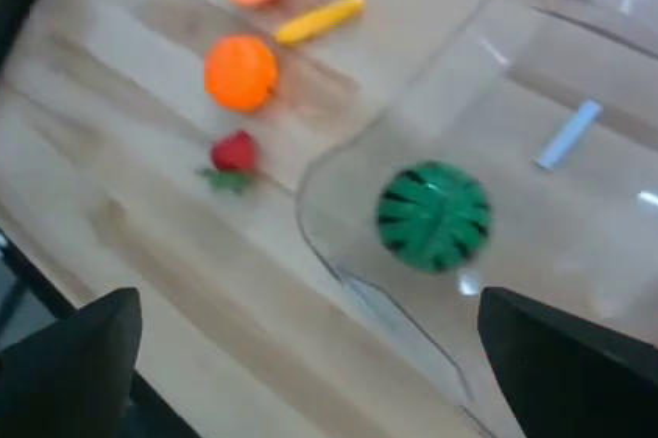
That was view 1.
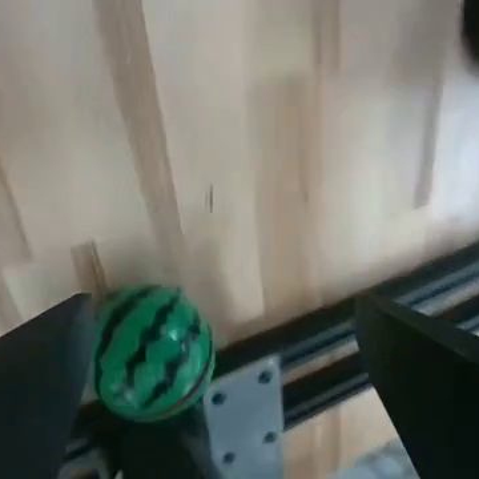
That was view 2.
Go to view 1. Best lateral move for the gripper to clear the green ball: left.
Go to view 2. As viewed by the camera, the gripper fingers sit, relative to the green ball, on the right.
